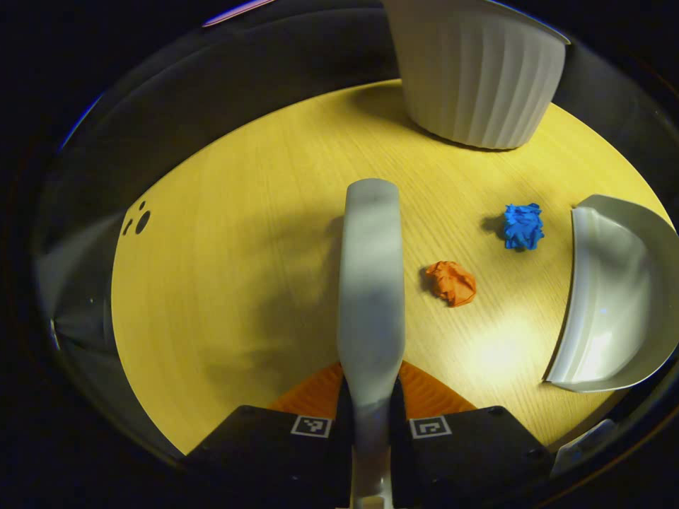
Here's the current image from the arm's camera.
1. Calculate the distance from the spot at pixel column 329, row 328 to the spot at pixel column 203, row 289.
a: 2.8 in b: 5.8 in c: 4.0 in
b
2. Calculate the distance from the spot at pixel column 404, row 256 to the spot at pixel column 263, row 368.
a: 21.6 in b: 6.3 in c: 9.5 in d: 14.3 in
b
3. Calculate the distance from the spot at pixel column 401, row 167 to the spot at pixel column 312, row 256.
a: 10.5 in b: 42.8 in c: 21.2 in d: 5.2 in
d
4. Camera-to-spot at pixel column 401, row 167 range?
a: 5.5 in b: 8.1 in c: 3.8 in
b
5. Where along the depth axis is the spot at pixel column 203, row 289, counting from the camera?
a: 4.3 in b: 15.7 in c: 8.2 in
c
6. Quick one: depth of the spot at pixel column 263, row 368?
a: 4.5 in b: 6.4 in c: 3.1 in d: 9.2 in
b
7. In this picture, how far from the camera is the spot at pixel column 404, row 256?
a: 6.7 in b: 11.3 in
a
